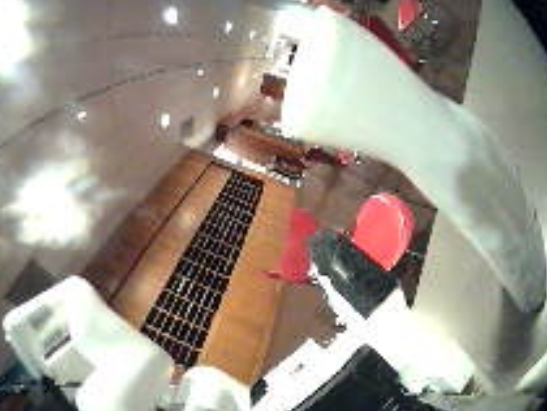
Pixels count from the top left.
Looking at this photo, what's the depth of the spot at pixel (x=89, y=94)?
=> 1.411 m.
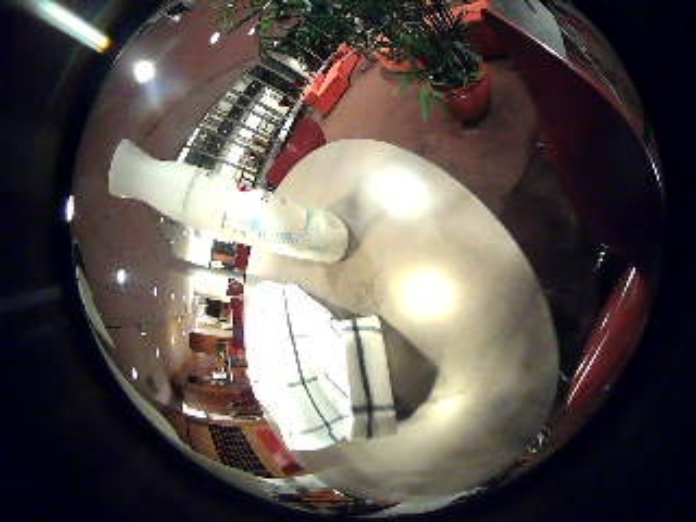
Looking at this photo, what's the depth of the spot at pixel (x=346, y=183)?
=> 0.209 m.
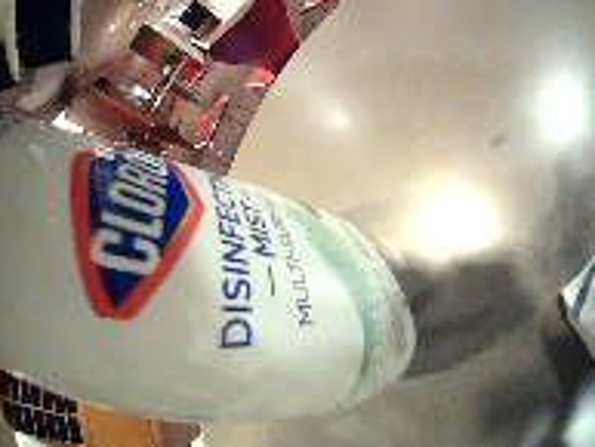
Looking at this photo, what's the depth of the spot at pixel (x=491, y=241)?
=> 0.086 m.
